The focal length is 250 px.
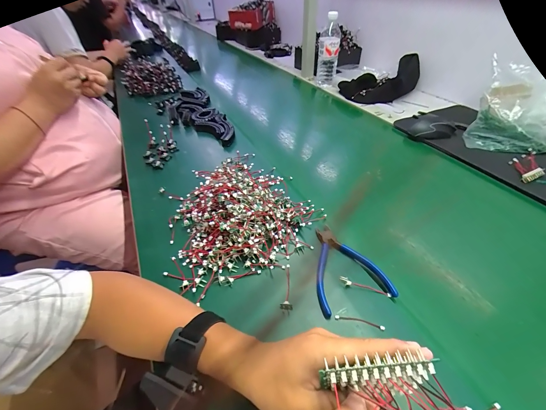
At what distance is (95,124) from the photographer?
27.27 inches

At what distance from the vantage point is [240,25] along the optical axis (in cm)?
155.0

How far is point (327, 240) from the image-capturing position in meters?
0.393

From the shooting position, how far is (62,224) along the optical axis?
0.612 m

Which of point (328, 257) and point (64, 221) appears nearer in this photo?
point (328, 257)

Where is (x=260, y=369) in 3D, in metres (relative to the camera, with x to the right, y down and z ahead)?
(-0.011, 0.137, 0.211)

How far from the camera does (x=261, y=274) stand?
37.0 cm

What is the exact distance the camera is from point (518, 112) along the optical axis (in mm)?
585

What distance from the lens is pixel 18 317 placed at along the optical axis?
0.244 meters

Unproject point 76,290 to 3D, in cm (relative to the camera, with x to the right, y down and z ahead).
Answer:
(-21.1, 9.2, 27.0)

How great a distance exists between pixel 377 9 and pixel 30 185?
4.543ft

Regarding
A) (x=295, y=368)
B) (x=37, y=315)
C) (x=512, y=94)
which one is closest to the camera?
(x=295, y=368)

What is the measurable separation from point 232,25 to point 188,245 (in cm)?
172.3

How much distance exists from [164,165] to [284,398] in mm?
532

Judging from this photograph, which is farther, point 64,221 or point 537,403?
point 64,221

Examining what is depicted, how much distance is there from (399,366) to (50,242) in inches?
29.86

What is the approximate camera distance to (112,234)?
63.6 centimetres

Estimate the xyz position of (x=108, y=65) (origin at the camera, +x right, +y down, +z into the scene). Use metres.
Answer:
(-0.668, -0.566, 1.021)

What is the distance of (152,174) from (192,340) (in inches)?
17.26

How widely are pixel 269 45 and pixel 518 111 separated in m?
1.370

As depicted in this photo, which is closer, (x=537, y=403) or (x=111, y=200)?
(x=537, y=403)

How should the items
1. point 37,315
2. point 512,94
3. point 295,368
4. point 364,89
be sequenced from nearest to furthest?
point 295,368, point 37,315, point 512,94, point 364,89

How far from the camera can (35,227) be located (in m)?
0.591
